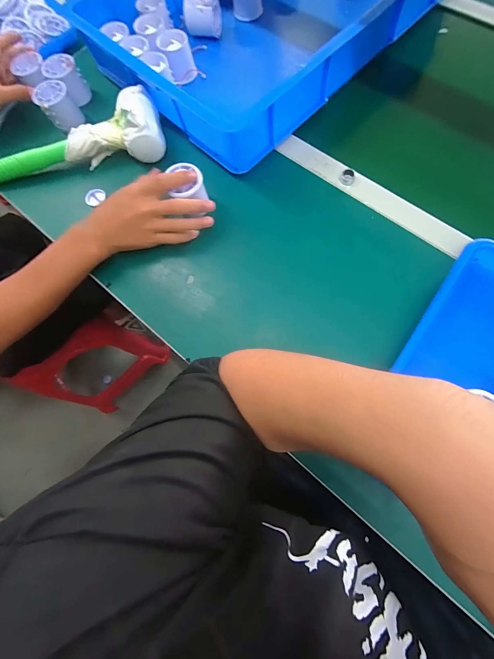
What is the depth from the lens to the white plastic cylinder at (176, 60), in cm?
49.3
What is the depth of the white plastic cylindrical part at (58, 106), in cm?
48.8
